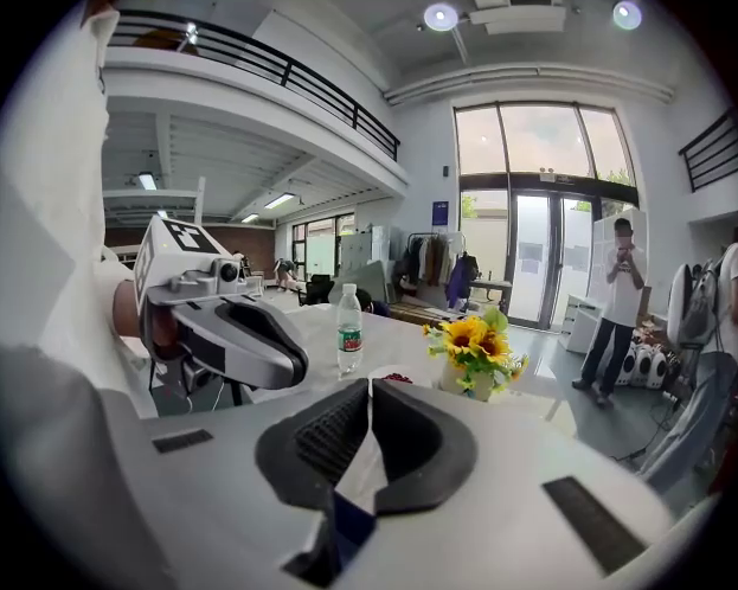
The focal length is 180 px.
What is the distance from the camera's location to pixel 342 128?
1755mm

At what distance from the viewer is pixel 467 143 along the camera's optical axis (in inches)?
99.43

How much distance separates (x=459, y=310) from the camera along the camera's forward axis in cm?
275.9

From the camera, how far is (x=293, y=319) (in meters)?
0.82

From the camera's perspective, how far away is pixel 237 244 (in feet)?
15.71

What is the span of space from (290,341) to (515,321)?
3.74 metres

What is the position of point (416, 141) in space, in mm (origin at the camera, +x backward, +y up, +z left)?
(-2943, 3206, -989)

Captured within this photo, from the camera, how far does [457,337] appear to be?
1.149ft

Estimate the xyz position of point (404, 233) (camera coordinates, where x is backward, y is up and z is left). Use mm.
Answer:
(-3430, 1230, -717)

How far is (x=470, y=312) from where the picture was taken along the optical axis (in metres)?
2.83

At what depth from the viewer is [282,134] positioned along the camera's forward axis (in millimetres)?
1373

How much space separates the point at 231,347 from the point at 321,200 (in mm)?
5205

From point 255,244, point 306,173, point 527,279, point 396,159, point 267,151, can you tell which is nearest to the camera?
point 267,151

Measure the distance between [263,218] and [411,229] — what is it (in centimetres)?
502.9

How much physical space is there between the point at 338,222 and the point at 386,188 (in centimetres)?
217.0

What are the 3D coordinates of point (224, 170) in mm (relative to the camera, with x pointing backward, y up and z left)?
(-2178, 2153, 2521)

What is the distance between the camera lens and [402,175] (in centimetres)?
297.6

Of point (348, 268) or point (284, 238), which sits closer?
point (348, 268)

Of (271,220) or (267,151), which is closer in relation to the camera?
(267,151)

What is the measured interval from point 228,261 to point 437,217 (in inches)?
136.94

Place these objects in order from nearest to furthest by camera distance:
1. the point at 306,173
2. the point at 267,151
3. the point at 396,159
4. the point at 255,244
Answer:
the point at 267,151 → the point at 306,173 → the point at 396,159 → the point at 255,244

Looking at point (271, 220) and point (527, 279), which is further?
point (271, 220)

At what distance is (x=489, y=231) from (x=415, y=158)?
2100 mm
